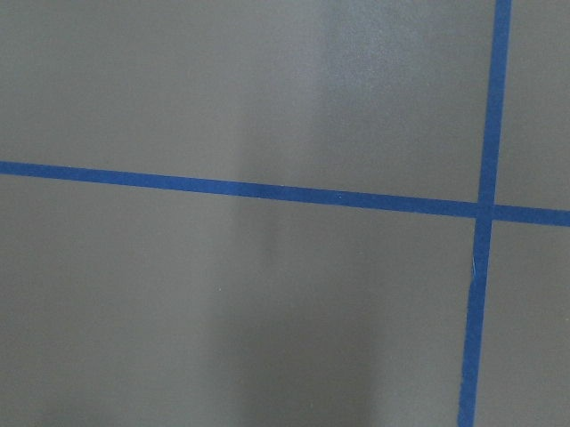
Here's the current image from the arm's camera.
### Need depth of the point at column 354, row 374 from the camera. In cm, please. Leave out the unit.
28.0

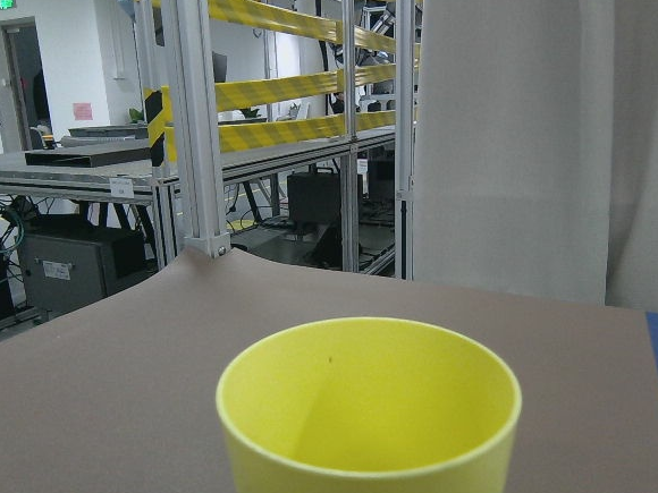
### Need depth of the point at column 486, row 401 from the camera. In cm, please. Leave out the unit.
15.2

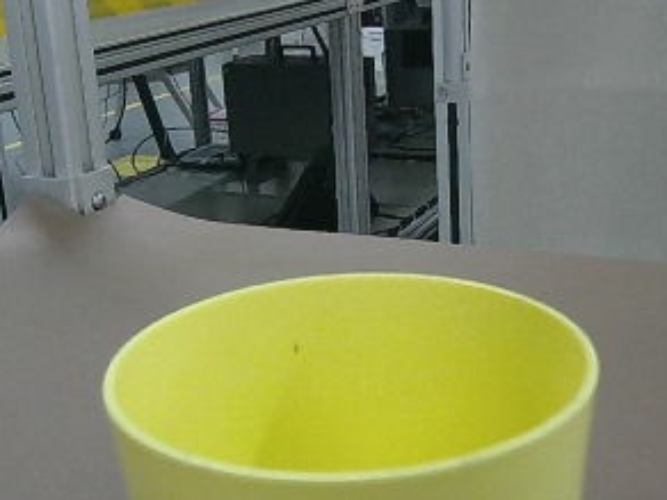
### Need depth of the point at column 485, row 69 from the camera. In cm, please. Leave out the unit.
105.7

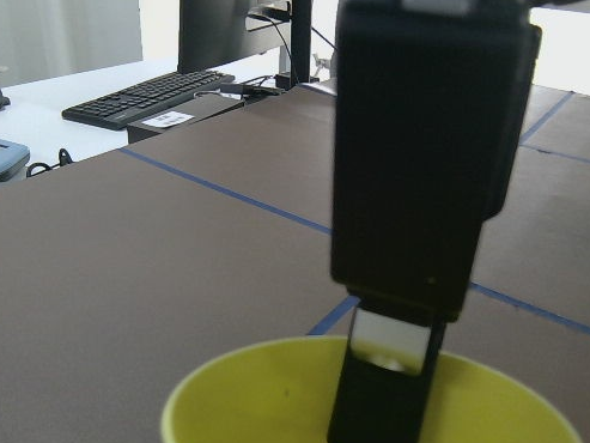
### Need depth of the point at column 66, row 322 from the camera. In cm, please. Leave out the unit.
42.2

